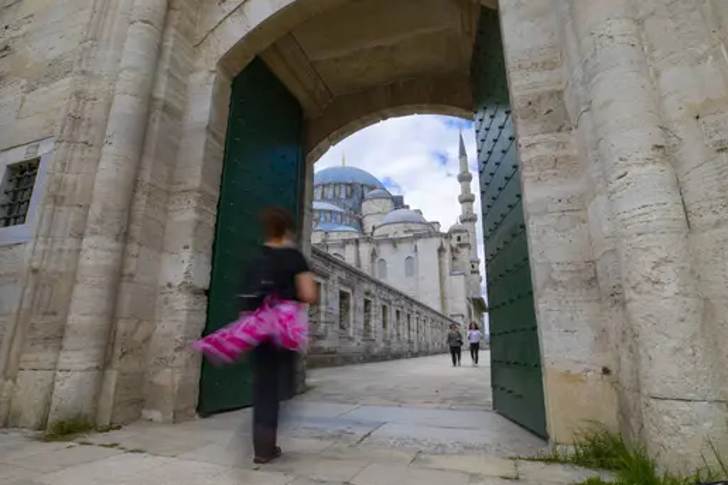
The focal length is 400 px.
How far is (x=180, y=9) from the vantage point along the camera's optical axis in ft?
14.9

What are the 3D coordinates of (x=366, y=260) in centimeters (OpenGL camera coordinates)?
(24, -166, -3714)

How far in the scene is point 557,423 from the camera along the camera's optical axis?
2.67m

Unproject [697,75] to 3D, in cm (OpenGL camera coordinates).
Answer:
(195, 98, -240)

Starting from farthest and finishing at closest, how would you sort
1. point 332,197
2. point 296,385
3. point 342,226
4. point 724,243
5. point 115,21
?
1. point 332,197
2. point 342,226
3. point 296,385
4. point 115,21
5. point 724,243

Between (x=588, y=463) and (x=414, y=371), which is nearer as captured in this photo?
(x=588, y=463)

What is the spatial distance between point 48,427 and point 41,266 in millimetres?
1380

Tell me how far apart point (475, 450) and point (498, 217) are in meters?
2.35

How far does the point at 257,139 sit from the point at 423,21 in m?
2.76

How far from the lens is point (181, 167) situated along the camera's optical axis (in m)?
4.27

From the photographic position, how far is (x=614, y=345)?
2584 millimetres

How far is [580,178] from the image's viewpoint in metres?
3.02

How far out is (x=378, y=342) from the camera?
57.3 feet

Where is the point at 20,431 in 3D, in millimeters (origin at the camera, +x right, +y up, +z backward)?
(-2735, -1506, -3160)

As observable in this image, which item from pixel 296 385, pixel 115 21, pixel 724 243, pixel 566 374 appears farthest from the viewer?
pixel 296 385

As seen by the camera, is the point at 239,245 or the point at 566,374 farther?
the point at 239,245

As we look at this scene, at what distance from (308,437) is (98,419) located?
1.83 metres

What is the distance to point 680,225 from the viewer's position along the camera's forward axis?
7.12 feet

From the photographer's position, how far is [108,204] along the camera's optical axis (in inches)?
143

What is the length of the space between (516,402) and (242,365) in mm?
2815

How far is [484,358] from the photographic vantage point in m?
20.1

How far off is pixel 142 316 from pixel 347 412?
224cm

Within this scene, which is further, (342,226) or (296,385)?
(342,226)
